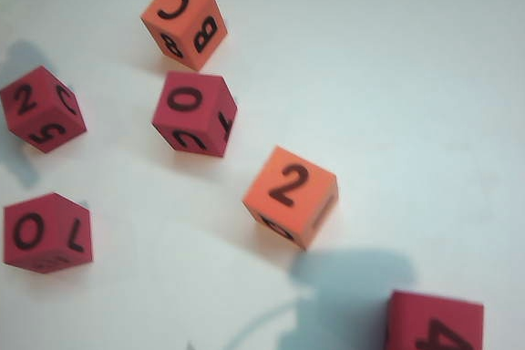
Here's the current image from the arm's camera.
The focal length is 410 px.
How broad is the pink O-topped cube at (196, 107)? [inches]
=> 2.6 inches
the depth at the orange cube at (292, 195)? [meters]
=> 0.296 meters
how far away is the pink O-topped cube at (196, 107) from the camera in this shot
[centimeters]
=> 33.9 centimeters
